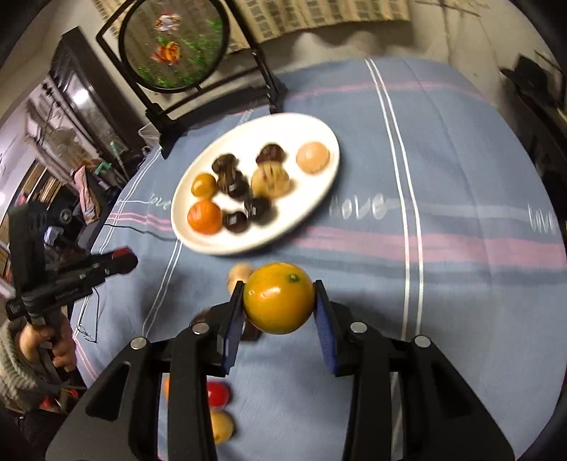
| camera depth of the plate at (290, 130) | 32 centimetres |
| true width of the big yellow-orange fruit at (278, 292) | 4 centimetres |
| the big yellow-orange fruit at (278, 292)–the plate at (290, 130) distance | 29 centimetres |
| the red tomato at (219, 393) distance from the black stand at (272, 90) | 51 centimetres |
